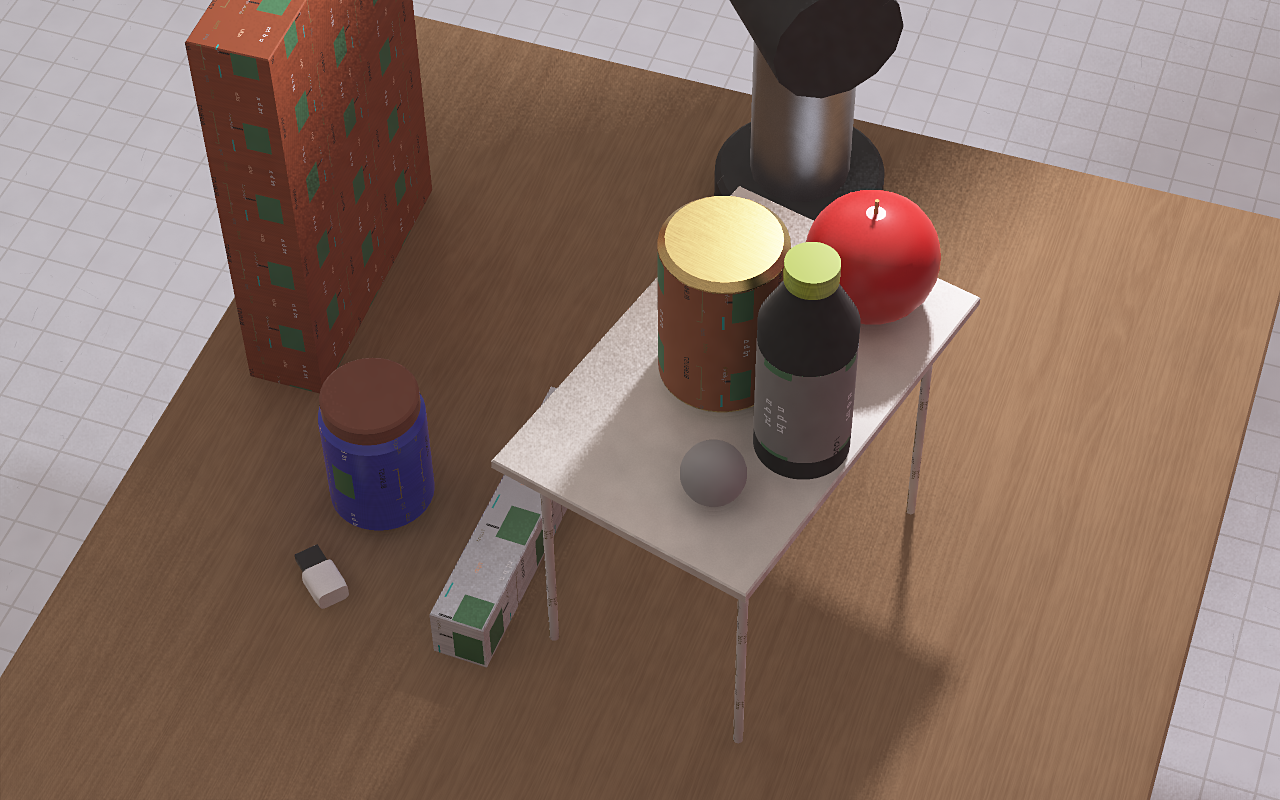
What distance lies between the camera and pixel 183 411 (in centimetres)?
172.0

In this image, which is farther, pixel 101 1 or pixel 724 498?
pixel 101 1

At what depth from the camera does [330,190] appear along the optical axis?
5.399 feet

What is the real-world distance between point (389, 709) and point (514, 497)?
15.8cm

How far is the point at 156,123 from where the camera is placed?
3.019 metres

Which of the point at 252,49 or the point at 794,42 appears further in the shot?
the point at 794,42

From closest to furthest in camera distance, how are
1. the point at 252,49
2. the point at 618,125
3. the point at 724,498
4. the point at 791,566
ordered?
the point at 724,498 < the point at 252,49 < the point at 791,566 < the point at 618,125

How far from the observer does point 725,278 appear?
1.380 meters

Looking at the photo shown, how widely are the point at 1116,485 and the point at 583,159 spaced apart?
1.545 ft

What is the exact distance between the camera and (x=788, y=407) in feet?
4.542

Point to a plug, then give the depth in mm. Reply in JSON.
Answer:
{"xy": [321, 577], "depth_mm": 1611}

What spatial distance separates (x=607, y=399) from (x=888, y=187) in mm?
457

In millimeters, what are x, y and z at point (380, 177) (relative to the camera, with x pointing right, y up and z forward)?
(-178, 152, 1735)

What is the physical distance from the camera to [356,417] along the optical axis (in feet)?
5.185

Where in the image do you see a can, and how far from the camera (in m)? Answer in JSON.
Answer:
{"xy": [715, 297], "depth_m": 1.382}

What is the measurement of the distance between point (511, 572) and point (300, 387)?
242 mm

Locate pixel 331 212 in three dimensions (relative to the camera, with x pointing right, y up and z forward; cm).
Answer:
(-20.2, 12.3, 165.7)

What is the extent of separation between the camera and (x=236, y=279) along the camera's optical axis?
5.452 feet

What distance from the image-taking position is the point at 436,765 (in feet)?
5.046
